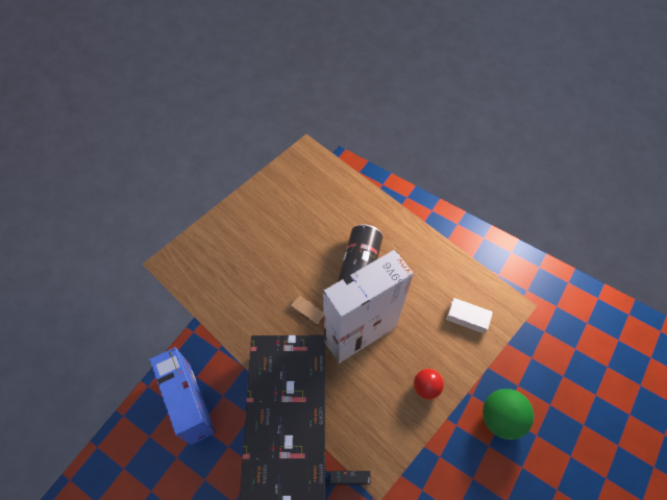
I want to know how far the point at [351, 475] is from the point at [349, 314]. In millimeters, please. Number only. 230
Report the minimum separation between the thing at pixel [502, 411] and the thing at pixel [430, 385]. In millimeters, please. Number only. 58
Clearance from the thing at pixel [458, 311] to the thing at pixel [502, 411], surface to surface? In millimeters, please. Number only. 93
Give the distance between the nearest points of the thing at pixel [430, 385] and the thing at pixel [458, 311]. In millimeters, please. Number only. 92
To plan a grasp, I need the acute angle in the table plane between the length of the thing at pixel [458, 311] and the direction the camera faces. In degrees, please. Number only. 69
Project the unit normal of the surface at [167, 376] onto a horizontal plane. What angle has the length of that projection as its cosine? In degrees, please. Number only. 90
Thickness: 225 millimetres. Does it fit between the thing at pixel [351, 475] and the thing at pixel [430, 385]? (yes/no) no
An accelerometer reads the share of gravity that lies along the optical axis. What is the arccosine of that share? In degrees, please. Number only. 29
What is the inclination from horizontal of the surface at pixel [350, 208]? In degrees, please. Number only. 0
